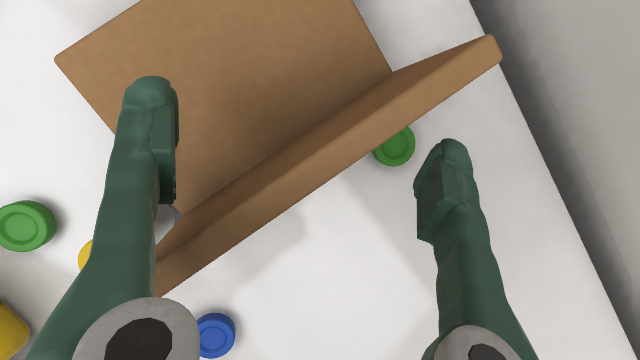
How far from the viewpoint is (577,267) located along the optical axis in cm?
27.8

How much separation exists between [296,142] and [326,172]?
0.188 ft

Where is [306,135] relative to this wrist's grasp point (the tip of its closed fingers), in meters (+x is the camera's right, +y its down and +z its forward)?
(-0.002, -0.004, 0.019)

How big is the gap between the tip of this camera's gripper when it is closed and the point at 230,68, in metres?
0.064

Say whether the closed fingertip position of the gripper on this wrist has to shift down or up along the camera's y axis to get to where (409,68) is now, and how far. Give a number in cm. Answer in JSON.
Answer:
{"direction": "up", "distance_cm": 3.2}

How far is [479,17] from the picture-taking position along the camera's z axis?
253mm

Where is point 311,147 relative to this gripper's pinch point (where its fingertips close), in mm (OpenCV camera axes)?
(2, 6, -24)

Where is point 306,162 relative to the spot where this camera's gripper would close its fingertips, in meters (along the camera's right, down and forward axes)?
(0.000, 0.012, -0.037)

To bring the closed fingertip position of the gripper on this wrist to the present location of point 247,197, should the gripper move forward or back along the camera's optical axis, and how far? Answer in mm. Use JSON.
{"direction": "back", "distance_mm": 35}

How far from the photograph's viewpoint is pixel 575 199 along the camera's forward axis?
0.926 ft

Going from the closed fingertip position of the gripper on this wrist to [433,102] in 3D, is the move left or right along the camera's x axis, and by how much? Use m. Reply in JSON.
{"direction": "right", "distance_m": 0.040}

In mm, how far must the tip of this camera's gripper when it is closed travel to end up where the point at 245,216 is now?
50

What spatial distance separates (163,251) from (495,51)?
123 mm

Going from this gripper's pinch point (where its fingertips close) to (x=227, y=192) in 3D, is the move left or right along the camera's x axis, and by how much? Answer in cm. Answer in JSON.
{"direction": "left", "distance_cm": 3.6}

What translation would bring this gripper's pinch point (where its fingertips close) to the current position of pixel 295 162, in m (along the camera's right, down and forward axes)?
(-0.003, 0.011, -0.031)

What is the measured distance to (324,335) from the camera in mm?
249

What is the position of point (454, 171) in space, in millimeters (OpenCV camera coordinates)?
(51, -3, 122)

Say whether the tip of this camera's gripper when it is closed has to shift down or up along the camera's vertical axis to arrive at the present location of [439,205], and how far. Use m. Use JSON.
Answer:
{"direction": "down", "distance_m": 0.026}

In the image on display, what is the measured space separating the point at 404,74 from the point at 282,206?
0.079 meters

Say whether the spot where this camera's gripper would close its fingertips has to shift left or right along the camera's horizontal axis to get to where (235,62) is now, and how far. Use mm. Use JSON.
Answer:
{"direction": "left", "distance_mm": 38}
